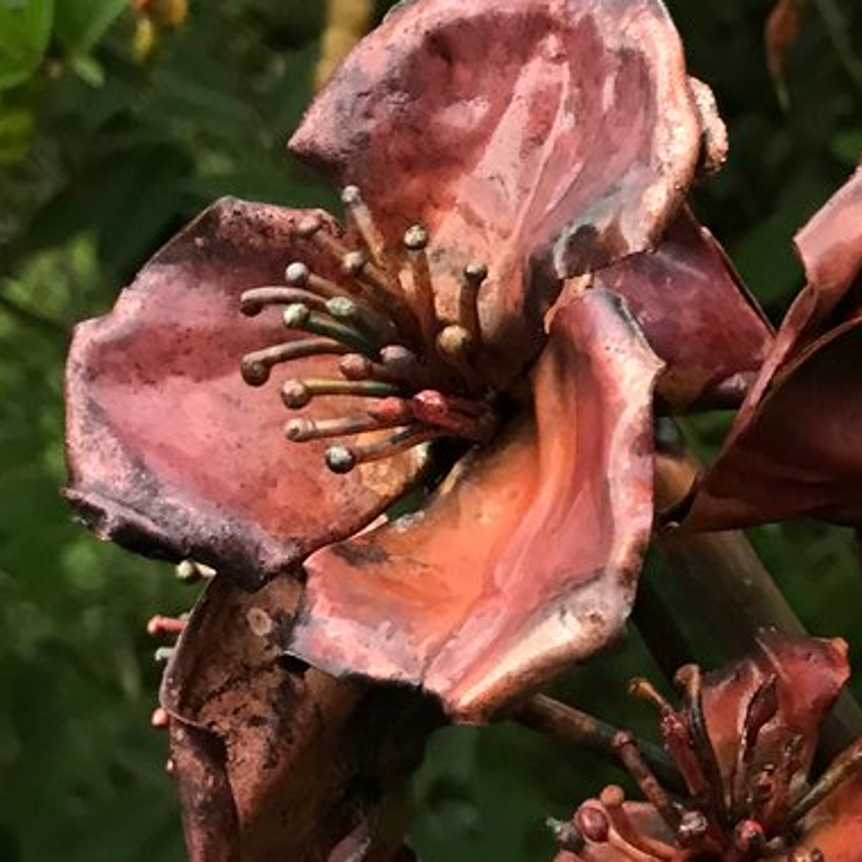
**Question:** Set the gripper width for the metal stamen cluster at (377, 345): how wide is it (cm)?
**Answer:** 4.3 cm

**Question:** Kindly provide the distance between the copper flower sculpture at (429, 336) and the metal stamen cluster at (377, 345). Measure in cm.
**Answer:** 1.3 cm

